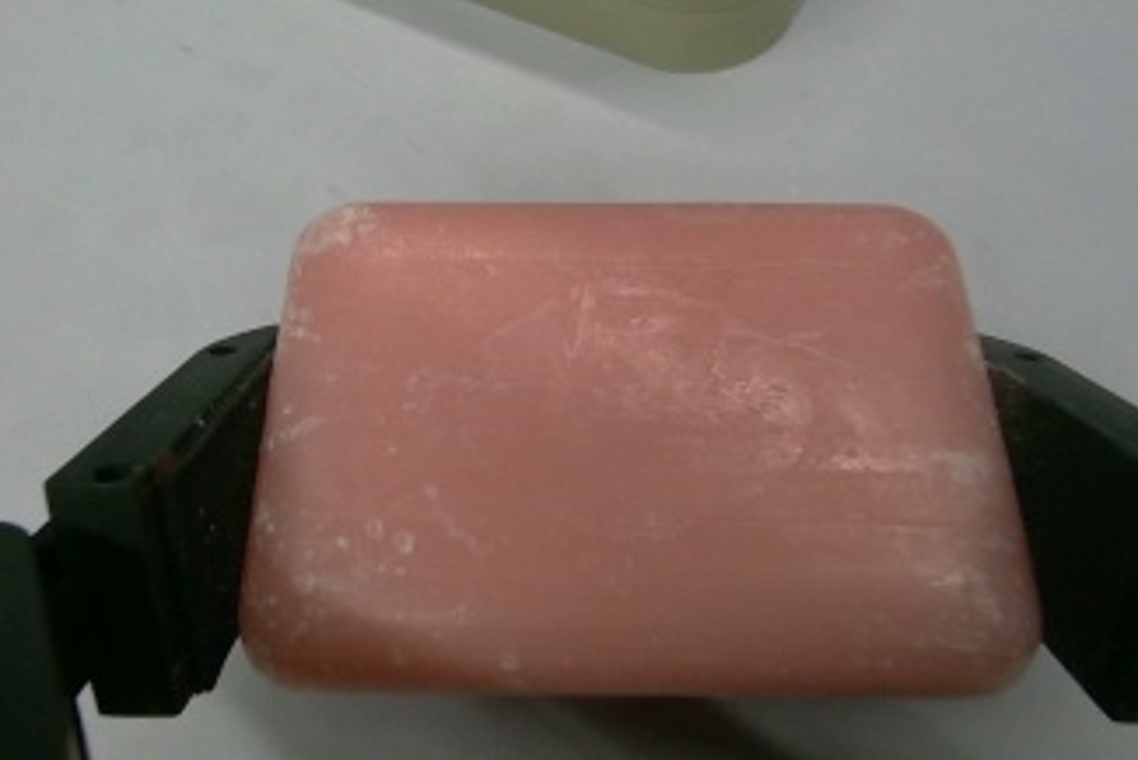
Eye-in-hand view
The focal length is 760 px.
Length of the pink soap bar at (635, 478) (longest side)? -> I'd say 0.071 metres.
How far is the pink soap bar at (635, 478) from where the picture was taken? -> Maybe 0.070 metres.
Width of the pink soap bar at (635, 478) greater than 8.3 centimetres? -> No.
